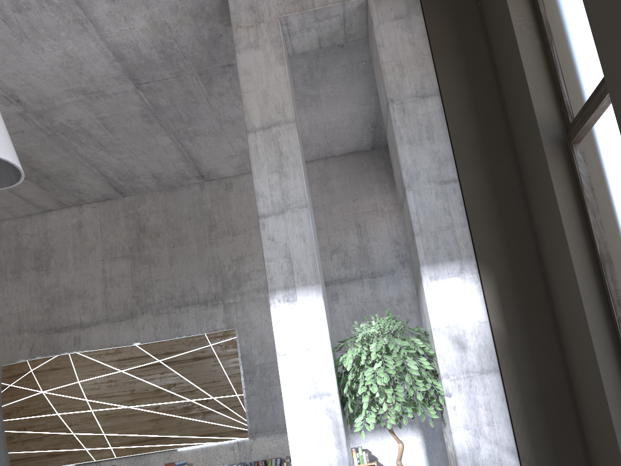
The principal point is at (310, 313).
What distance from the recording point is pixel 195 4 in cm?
464

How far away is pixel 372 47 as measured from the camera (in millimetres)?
4610

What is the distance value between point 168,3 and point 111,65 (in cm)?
100

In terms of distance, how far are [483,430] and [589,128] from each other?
6.67 feet

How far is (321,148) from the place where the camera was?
7487mm

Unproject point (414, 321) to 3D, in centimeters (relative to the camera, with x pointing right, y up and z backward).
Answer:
(142, -11, -725)

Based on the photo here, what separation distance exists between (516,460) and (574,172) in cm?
193

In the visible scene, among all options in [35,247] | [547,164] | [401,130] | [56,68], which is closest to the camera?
[547,164]

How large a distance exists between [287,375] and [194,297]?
4.11 meters

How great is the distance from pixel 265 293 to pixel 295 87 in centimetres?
278

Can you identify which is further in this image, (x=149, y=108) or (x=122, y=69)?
(x=149, y=108)

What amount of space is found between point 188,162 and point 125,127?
1155 millimetres

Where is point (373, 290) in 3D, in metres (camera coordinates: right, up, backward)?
(0.87, 0.32, -7.38)

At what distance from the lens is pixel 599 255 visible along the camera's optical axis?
3227 millimetres

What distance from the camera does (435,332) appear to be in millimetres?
3823

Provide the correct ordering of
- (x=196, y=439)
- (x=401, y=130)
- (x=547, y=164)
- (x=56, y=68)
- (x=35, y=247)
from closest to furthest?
(x=547, y=164), (x=401, y=130), (x=56, y=68), (x=196, y=439), (x=35, y=247)

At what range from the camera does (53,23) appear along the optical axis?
4.61 m

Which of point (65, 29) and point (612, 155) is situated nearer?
point (612, 155)

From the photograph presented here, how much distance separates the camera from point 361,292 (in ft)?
24.3

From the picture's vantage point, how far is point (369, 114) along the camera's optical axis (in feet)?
22.4

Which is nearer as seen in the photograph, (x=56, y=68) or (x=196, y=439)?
(x=56, y=68)

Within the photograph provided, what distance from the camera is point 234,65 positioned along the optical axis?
5.49 m

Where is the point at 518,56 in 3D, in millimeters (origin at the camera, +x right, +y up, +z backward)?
(1411, 1746, -3613)
